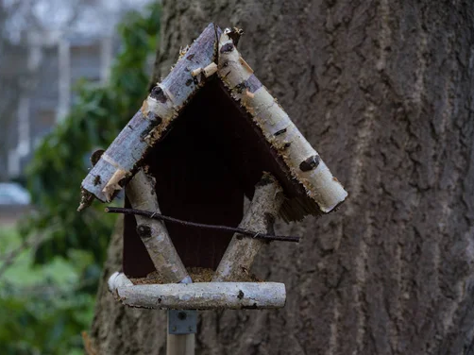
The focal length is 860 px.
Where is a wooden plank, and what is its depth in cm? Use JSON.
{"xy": [278, 127], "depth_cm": 77.4}
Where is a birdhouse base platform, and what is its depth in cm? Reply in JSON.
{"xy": [197, 295], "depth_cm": 76.8}
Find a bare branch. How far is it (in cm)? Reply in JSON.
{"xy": [199, 224], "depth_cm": 78.7}
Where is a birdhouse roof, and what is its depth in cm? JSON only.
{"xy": [243, 131], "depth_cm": 80.9}
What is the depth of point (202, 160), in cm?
88.7
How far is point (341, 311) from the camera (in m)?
1.037
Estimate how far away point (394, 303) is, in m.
1.032
